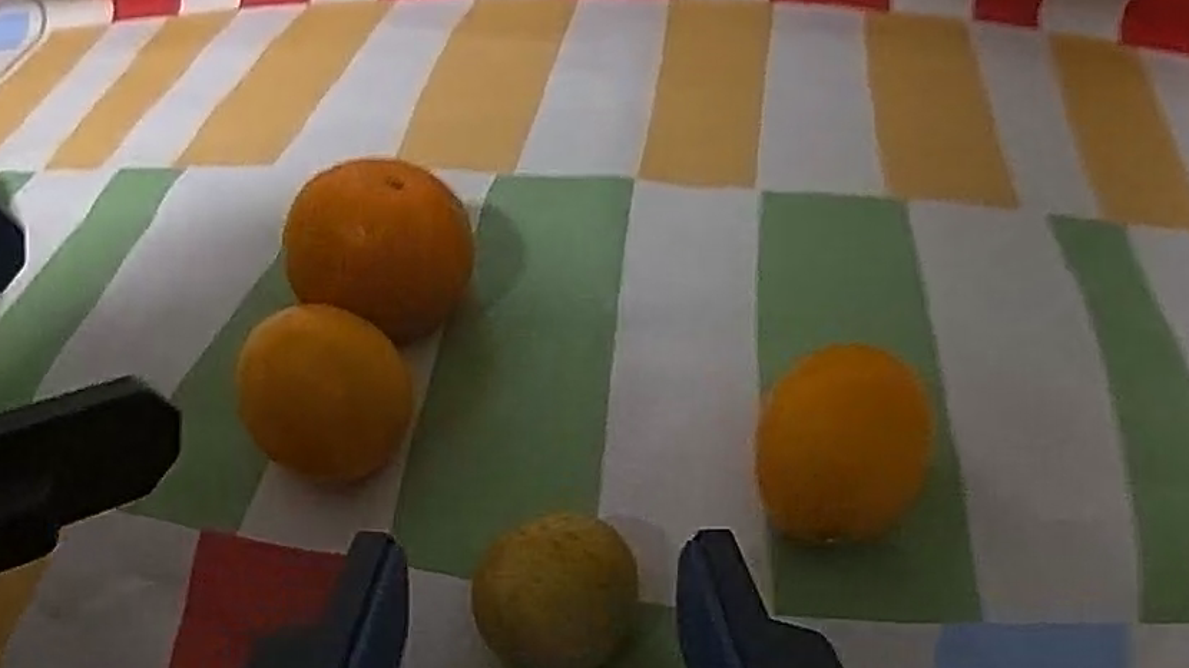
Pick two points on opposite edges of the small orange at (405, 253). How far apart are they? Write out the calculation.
Physical size ≈ 4.2 cm
Edge pixels: (292, 204), (468, 281)
Size in pixels = √((468 − 292)² + (281 − 204)²) = 192 px
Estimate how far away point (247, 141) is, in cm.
26.1
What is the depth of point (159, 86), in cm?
29.6
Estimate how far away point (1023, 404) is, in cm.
16.5
